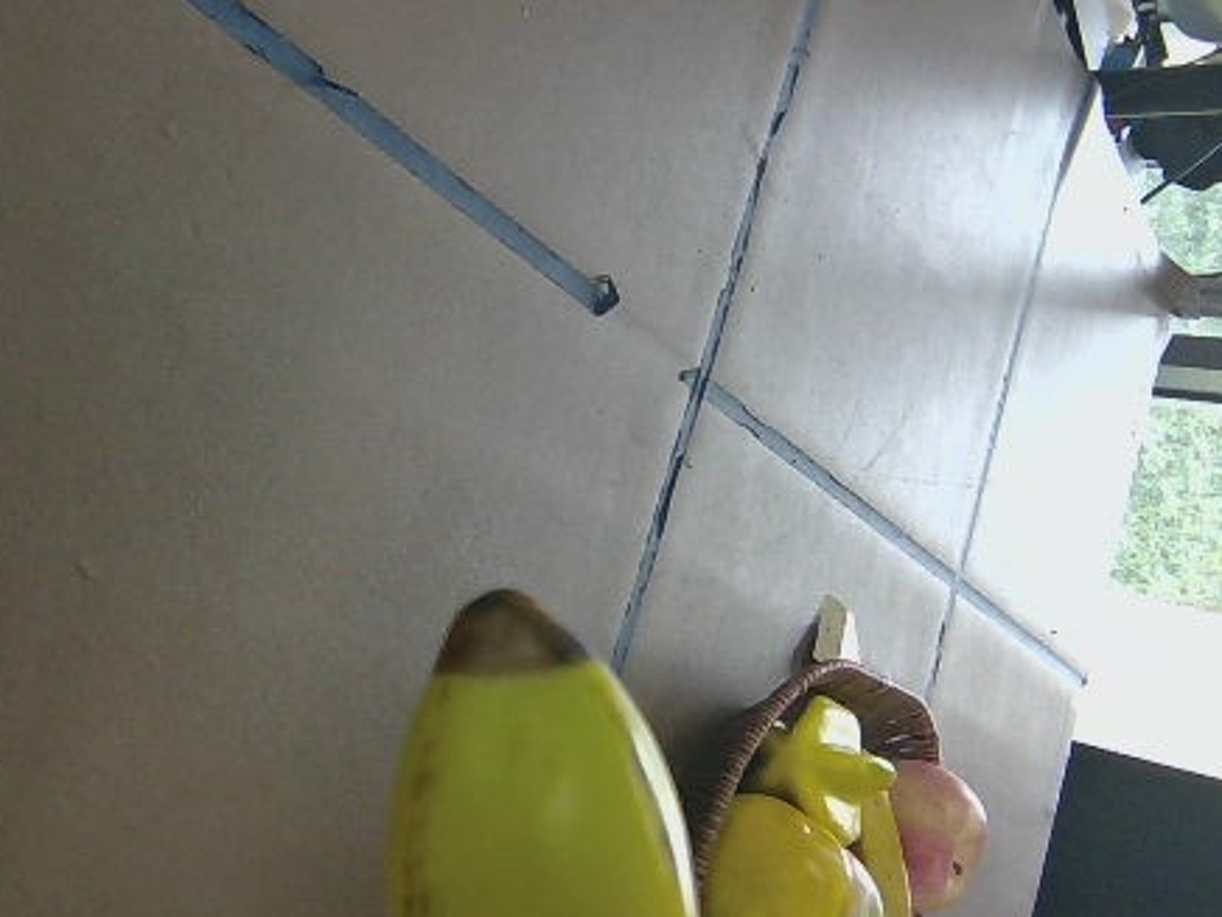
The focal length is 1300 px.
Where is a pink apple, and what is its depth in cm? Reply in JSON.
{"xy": [940, 817], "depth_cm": 71.7}
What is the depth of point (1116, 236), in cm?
110.5
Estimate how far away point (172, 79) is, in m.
0.366
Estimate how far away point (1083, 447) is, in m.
1.109
